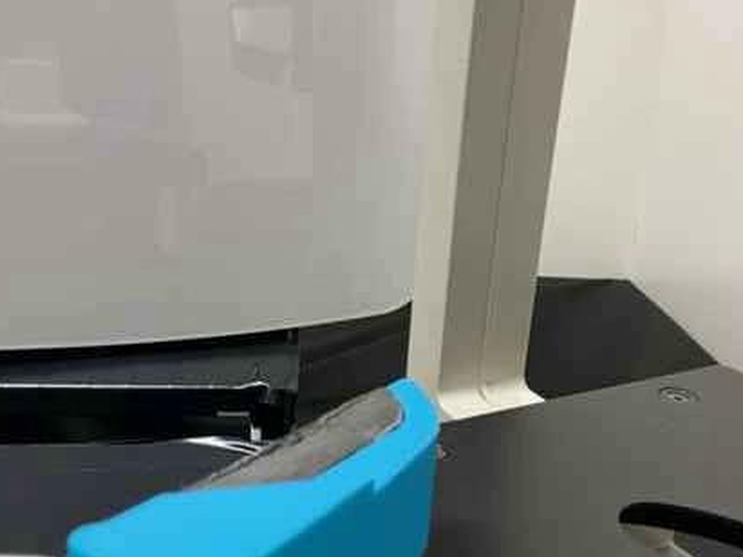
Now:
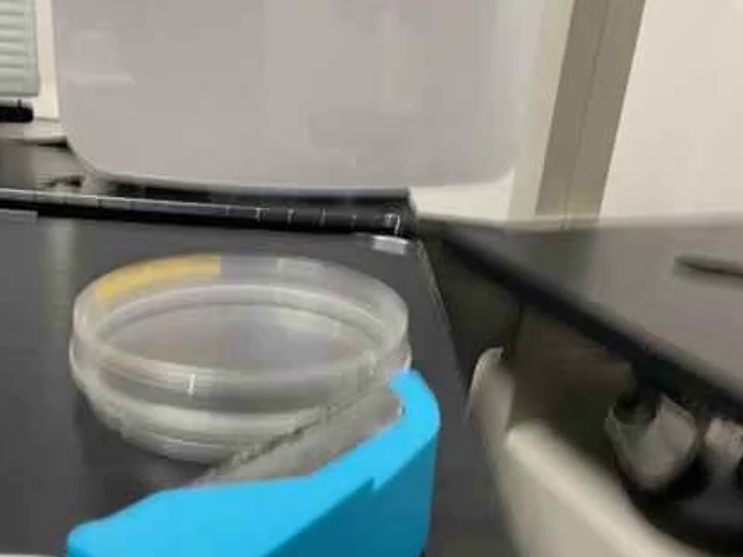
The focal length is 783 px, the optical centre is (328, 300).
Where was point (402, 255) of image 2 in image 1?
hidden
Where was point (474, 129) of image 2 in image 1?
[362, 249]
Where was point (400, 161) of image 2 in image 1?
[273, 295]
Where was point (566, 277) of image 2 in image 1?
out of view
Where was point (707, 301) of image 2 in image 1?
out of view
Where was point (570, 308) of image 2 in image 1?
out of view
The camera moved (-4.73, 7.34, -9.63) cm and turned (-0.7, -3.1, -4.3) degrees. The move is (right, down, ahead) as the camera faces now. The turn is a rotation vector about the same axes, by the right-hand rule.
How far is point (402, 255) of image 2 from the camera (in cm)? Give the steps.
Same point in image 1: hidden, so can't triangulate
Depth by eye ~ 35.2 cm
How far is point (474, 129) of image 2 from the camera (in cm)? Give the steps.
Same point in image 1: (362, 249)
Lens distortion: small
Without the rotation = (362, 249) rotated by (0.7, 3.1, 4.3) degrees = (409, 243)
Disparity in y = 243 - 129 = 114 px
Pixels from centre = 243 - 300 = -57 px
Depth = (focal length * move down - pixels from centre * move ahead) / disparity = (783 * 7.34 - (-57) * (-9.63)) / 114 = (5747.22 - 548.91) / 114 = 5198.31 / 114 = 45.6 cm
